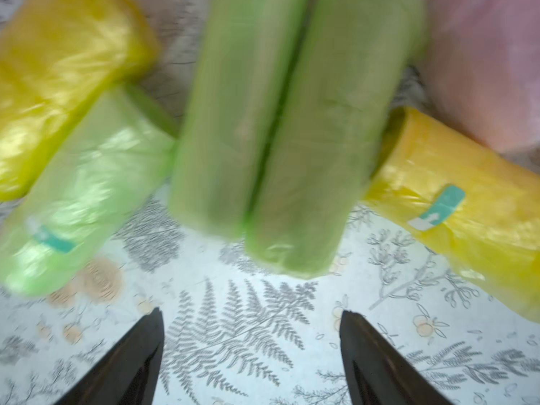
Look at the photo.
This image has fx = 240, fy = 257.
To place the light green roll near (x=111, y=164) at the yellow roll near (x=518, y=237), the robot would have to move it horizontally to the right in the image.
Gripper direction (vertical, image) to get closer to the yellow roll near (x=518, y=237): up.
In this shot, the vertical image direction of the light green roll near (x=111, y=164) with respect to the yellow roll near (x=518, y=237) is up.
